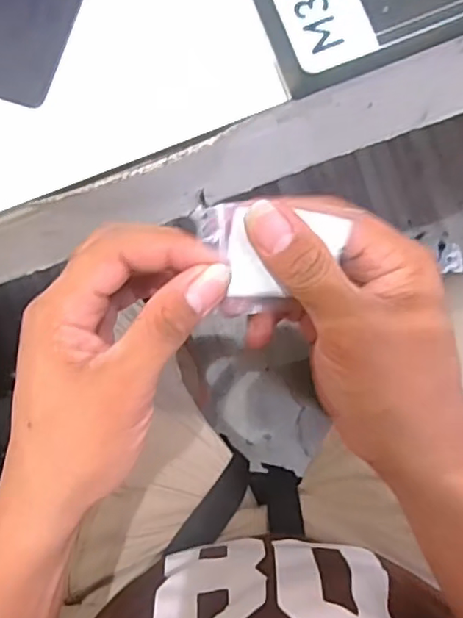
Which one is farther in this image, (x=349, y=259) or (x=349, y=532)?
(x=349, y=532)

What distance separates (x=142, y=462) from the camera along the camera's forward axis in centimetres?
51.3

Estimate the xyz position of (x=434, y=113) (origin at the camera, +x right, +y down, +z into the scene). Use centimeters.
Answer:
(14.2, -13.7, 44.7)

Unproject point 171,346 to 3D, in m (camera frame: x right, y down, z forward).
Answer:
(-0.026, 0.016, 0.240)

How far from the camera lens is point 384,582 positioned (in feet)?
1.18

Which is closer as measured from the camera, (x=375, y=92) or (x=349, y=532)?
(x=375, y=92)

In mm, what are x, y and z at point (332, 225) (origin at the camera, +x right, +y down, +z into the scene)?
(42, -34, 256)

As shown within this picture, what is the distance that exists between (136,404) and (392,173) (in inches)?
38.99

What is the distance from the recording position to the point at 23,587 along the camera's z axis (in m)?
0.25

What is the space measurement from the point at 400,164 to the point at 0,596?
41.10 inches

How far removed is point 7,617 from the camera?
24.6 centimetres

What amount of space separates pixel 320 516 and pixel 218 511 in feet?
0.29

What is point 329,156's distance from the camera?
0.45 meters

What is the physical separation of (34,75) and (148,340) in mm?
205

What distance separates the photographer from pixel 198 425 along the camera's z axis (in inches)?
23.02

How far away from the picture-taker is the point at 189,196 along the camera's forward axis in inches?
16.30

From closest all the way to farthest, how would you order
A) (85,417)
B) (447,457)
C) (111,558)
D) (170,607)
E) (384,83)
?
(85,417) < (447,457) < (170,607) < (384,83) < (111,558)

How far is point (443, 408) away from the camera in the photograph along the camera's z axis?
0.811 ft

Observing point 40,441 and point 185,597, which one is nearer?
point 40,441

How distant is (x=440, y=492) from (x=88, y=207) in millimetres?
269

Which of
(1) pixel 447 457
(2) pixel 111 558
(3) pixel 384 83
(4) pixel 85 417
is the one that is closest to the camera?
(4) pixel 85 417

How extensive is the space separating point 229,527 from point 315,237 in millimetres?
342

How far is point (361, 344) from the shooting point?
241mm
